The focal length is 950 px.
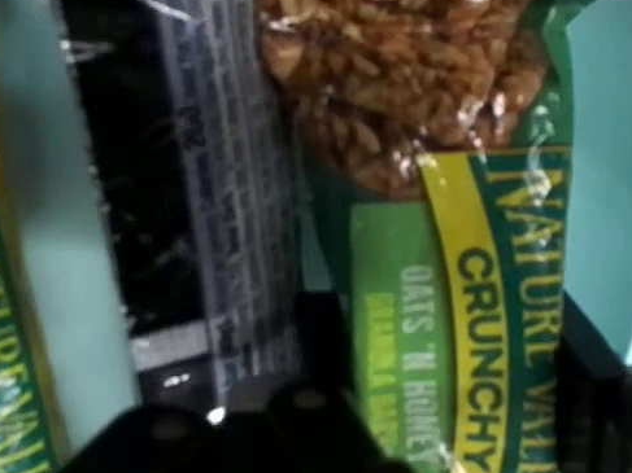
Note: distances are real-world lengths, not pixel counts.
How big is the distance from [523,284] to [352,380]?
1.16 inches

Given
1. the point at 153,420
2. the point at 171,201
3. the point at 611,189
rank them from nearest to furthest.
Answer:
the point at 153,420 → the point at 171,201 → the point at 611,189

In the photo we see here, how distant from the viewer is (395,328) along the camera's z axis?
14.3cm

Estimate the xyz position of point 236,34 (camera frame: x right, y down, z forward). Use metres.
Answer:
(-0.012, -0.030, 0.139)

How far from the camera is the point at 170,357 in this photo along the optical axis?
14.6 cm

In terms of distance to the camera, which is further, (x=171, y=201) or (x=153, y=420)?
(x=171, y=201)

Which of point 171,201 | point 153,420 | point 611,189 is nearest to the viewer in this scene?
point 153,420

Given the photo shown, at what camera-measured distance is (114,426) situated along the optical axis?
118mm

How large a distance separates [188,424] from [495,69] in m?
0.064

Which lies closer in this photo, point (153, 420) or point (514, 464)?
point (153, 420)

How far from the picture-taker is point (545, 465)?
0.495 feet

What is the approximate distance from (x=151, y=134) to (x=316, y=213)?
0.028 m

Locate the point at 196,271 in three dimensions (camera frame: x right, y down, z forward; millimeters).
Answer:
(-18, 5, 145)

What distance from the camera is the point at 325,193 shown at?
0.469 ft

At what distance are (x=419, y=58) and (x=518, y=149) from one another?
0.019 metres

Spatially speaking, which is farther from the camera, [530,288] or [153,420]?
[530,288]

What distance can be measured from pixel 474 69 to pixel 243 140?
0.116ft

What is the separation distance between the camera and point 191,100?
13.9cm

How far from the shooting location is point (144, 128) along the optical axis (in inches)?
5.44

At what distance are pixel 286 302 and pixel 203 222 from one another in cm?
2.1

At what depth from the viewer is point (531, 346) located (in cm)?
14.5

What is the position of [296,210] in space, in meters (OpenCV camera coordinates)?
(-0.003, -0.004, 0.154)

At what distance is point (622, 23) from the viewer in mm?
169
